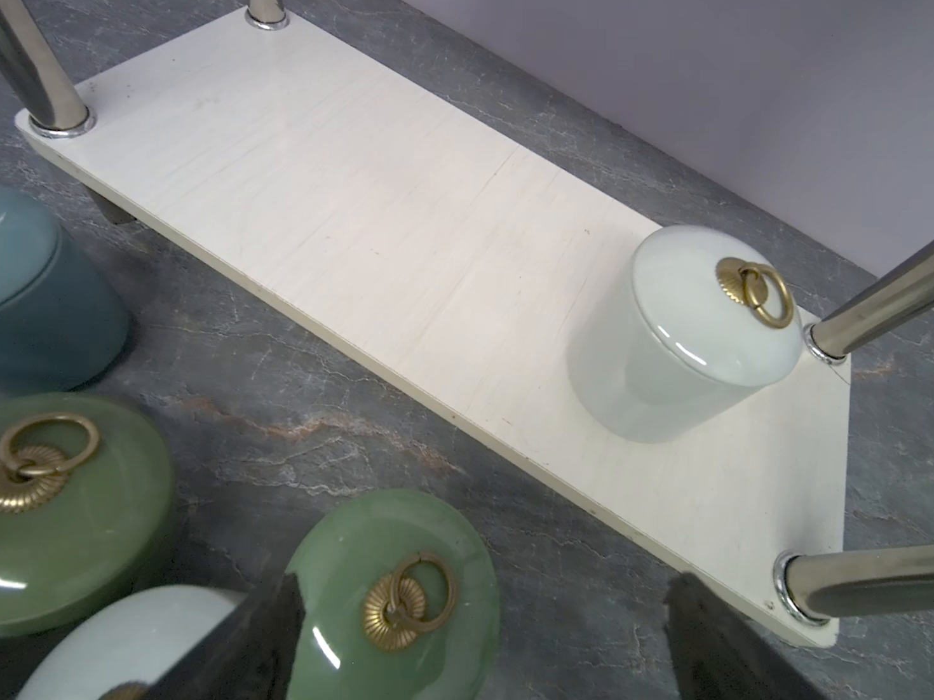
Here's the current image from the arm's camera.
(1) Starting at the white canister @ (689, 336) and applying the offset to the green canister @ (20, 532) twice, on which side of the green canister @ (20, 532) do you land, right or left?
Solution: left
(2) In the camera's view, which way, right or left, should the white canister @ (689, 336) be pushed to move it toward the gripper?
Solution: left
(3) If the picture loses rows of pixels from its top, does the teal cylinder @ (15, 312) outlast the green canister @ (20, 532)?
Solution: no
(4) If a scanner read this picture from top to bottom, which of the green canister @ (20, 532) or the teal cylinder @ (15, 312) would get scanned first?
Solution: the teal cylinder
